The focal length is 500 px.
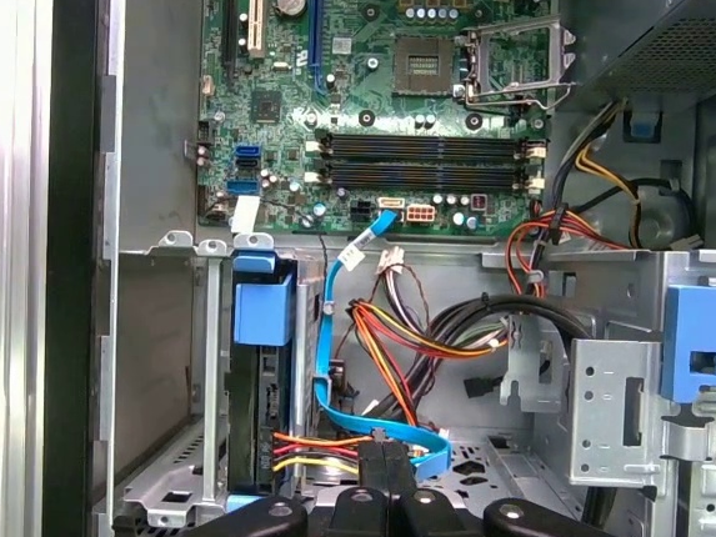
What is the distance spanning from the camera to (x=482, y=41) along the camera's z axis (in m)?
0.336

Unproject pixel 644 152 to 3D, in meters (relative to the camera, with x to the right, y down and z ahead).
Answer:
(0.202, -0.082, 0.350)

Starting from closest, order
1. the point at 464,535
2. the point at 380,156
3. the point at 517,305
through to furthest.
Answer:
the point at 464,535, the point at 517,305, the point at 380,156

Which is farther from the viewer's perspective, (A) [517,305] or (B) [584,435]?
(A) [517,305]

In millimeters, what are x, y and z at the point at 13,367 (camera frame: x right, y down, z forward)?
(-269, 77, 375)

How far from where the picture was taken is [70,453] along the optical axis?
0.645 ft

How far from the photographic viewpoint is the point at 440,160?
340 millimetres

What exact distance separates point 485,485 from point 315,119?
0.261m

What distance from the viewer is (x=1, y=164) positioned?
14.72 inches

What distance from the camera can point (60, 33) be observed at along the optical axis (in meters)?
0.194

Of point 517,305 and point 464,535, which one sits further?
point 517,305

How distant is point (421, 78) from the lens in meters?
0.342

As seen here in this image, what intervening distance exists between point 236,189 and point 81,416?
19.1 centimetres

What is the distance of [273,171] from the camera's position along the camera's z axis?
348mm

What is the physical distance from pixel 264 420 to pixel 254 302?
0.052 meters

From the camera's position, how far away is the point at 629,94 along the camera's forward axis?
0.316 meters

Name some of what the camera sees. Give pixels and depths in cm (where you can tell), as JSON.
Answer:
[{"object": "flat blue data cable", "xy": [325, 342]}, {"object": "disk", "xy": [259, 417], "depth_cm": 21.4}]

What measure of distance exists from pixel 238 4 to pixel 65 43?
0.179m
